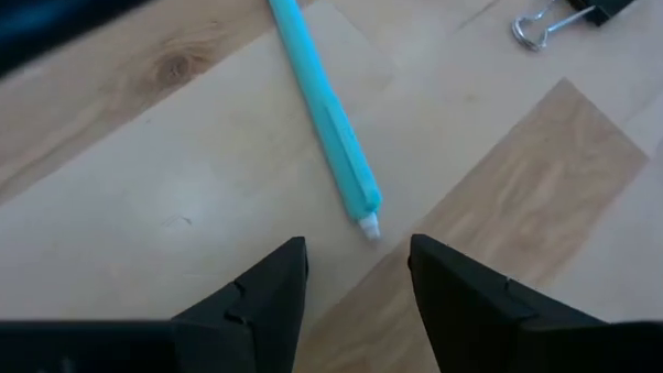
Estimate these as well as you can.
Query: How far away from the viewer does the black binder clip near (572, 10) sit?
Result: From where the picture was taken, the black binder clip near (572, 10) is about 157 mm away.
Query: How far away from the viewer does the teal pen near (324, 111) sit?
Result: From where the picture was taken, the teal pen near (324, 111) is about 119 mm away.
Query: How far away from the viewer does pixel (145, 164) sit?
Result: From where the picture was taken, pixel (145, 164) is about 110 mm away.
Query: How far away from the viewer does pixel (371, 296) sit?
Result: From where the picture was taken, pixel (371, 296) is about 110 mm away.
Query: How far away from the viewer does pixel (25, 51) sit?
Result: From where the picture was taken, pixel (25, 51) is about 114 mm away.
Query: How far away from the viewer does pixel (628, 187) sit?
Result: From where the picture was taken, pixel (628, 187) is about 136 mm away.
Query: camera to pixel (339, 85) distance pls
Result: Pixel (339, 85) lies at roughly 128 mm from the camera.
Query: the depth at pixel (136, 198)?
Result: Pixel (136, 198) is at a depth of 107 mm.
